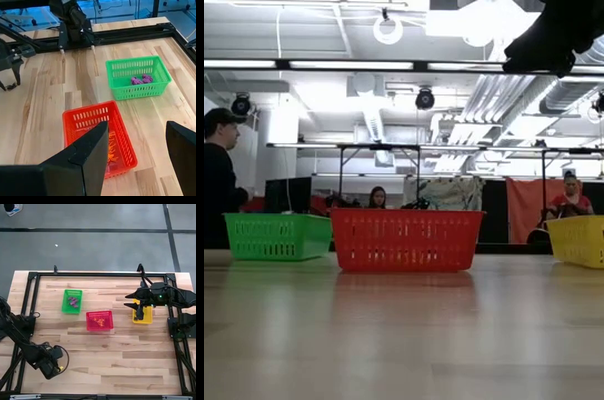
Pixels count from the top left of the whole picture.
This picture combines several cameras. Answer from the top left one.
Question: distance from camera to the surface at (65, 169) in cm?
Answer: ~4.7cm

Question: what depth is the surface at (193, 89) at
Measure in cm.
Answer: ~45.2cm

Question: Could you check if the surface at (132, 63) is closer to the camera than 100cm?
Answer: yes

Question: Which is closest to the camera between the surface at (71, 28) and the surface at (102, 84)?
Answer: the surface at (102, 84)

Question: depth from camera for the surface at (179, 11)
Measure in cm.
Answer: ~280.4cm

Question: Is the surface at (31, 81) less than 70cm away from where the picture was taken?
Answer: yes

